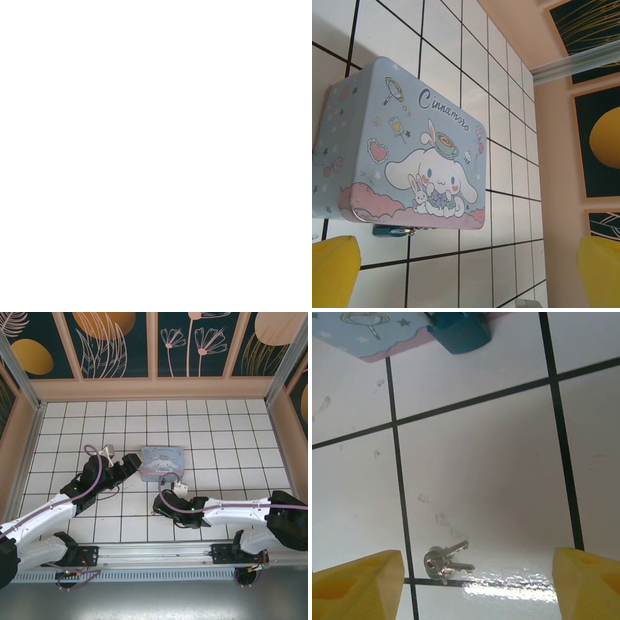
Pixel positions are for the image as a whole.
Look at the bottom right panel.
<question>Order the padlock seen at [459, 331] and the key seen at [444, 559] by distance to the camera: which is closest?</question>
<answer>the padlock</answer>
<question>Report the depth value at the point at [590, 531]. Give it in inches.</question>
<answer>4.5 in</answer>
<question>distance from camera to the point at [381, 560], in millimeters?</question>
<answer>81 mm</answer>
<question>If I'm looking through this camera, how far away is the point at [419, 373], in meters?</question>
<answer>0.157 m</answer>
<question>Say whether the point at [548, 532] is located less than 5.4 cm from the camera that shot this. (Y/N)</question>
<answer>N</answer>
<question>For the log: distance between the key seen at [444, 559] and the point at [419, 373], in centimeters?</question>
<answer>11.3 cm</answer>
